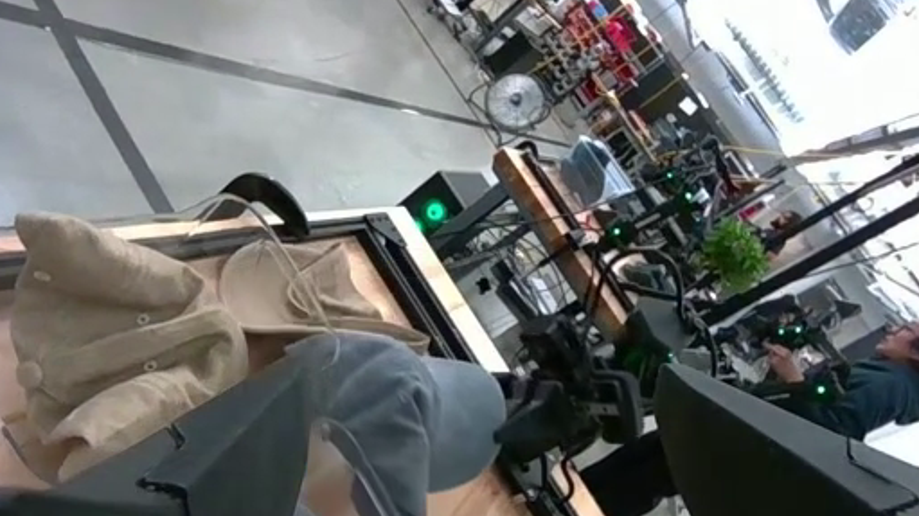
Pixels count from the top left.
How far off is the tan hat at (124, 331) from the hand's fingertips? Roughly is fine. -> I estimate 35 cm.
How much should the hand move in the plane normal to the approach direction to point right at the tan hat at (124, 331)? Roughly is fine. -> Move the gripper 23 cm left and 10 cm down.
